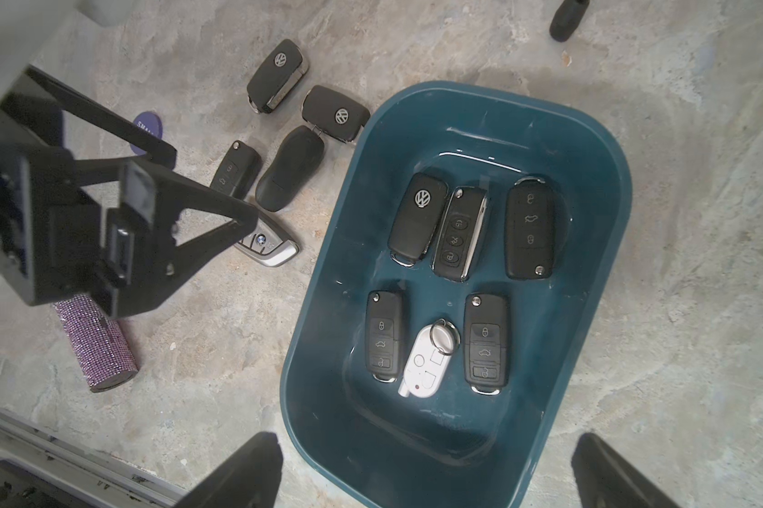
Question: Along the horizontal axis of the image, is the silver car key @ (271, 246) left or right of the glossy teal storage box @ (434, 460)?
Answer: left

Question: Would a 57 mm gap between the fingers be too small for the smooth black car key @ (383, 326)? (Y/N)
Answer: N

Question: If the robot picked up the smooth black car key @ (383, 326) and carried it over to the glossy teal storage box @ (434, 460), would it move up or down in the image?
Answer: down

Question: Work out the camera-relative left/right, up/down and forward/back move that takes the silver car key @ (271, 246) to the spot where the smooth black car key @ (383, 326) is. Measure in millimeters. Use signs: + is right and down and forward.
Answer: 112, 62, -47

